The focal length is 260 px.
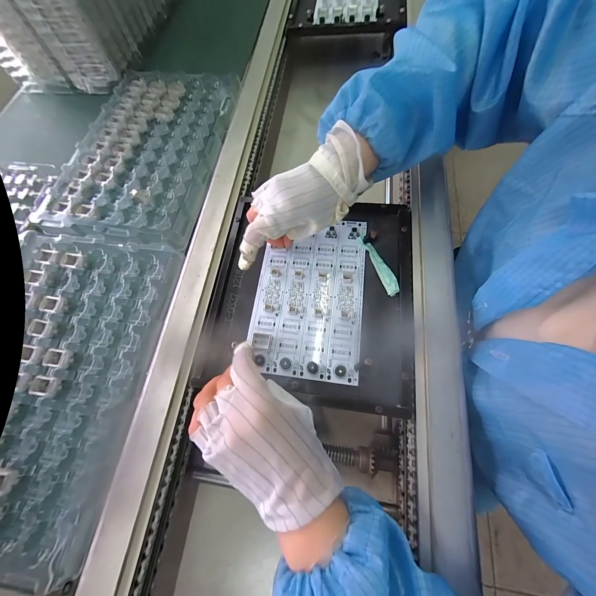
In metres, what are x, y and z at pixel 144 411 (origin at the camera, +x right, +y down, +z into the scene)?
(-0.163, 0.121, 0.276)

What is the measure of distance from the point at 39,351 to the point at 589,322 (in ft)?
1.688

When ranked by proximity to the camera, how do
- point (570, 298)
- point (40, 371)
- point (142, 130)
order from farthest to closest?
point (142, 130)
point (40, 371)
point (570, 298)

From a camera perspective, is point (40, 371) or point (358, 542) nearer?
point (358, 542)

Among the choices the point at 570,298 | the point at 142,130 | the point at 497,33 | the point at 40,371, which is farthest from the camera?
the point at 142,130

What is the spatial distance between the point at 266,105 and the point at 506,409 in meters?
0.549

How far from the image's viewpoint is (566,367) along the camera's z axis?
174 millimetres

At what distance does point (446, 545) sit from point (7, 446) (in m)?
0.429

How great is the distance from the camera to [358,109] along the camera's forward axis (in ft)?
0.787

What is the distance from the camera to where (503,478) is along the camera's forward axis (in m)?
0.231

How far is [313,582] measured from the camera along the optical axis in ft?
0.546

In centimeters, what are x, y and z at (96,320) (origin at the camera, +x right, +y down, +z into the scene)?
(-24.1, 2.7, 31.1)

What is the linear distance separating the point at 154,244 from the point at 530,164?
1.365ft

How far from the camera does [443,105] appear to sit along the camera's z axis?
0.754ft

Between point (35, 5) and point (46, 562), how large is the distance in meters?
0.697

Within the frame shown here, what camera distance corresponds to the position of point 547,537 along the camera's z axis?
0.178 m

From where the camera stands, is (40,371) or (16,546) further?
(40,371)

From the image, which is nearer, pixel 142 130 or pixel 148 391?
pixel 148 391

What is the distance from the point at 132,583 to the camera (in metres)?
0.236

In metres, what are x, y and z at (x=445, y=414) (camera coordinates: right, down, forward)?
(0.142, 0.112, 0.251)

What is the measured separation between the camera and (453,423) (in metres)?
0.248

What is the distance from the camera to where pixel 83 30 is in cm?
41.2

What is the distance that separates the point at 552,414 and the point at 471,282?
17.6 centimetres
